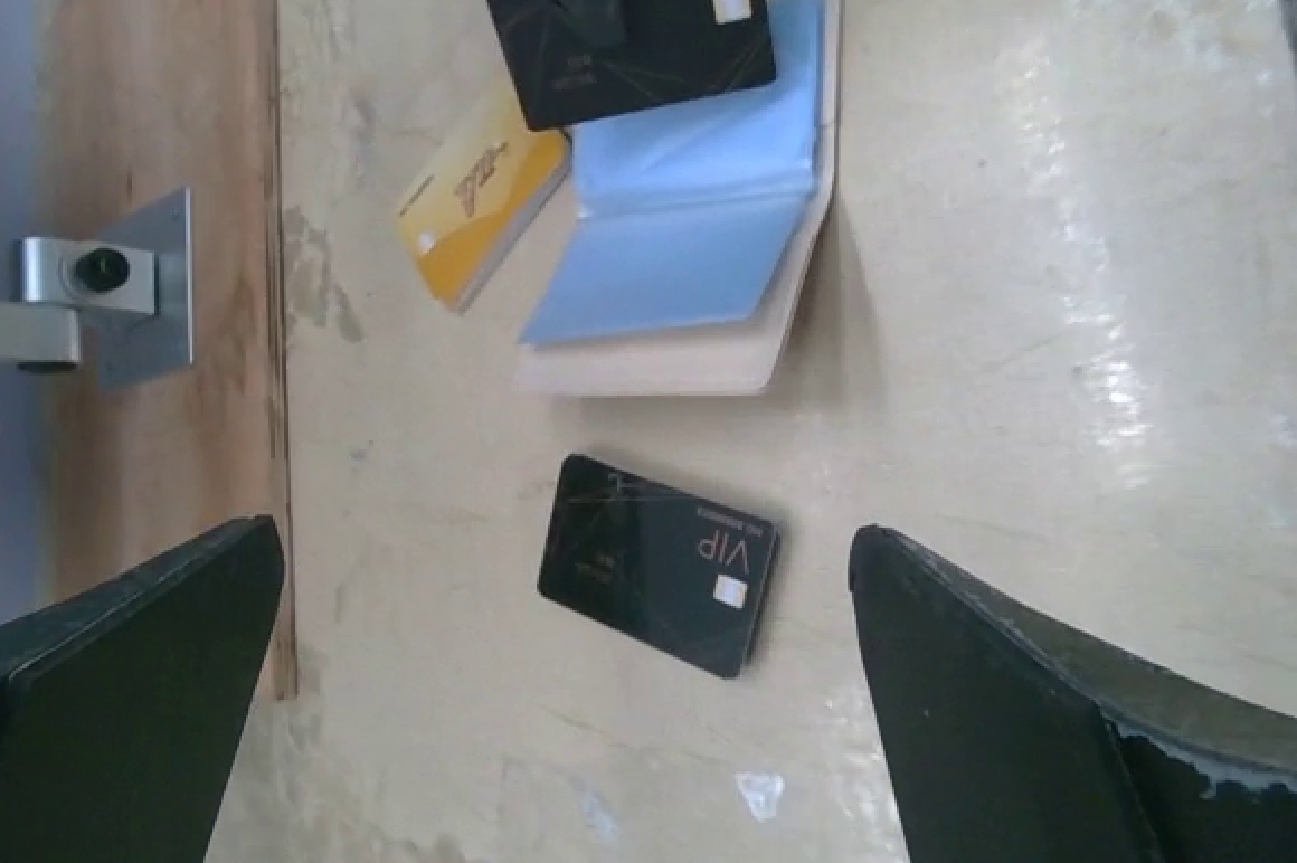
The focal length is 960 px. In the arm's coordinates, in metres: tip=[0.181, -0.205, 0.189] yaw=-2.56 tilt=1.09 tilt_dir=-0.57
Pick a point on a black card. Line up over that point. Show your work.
Black card: at (656, 564)
Going straight down, the gripper lands at: (941, 526)
Error right in the picture ≈ -0.095 m
Error up in the picture ≈ -0.015 m
Picture right, in the arm's axes = (cos(yaw), sin(yaw)) = (cos(-2.56), sin(-2.56)) = (-0.836, -0.549)
Picture up, in the arm's axes = (-sin(yaw), cos(yaw)) = (0.549, -0.836)
Move = error right × picture right + error up × picture up = -0.095 × (-0.836, -0.549) + (-0.015) × (0.549, -0.836) = (0.071, 0.065) m
Goal = tip + move = (0.181, -0.205) + (0.071, 0.065) = (0.252, -0.140) m
Distance to move = √(0.071² + 0.065²) = 0.096 m
Lined up already (within 0.02 m)? 0.096 ≥ 0.02, so no
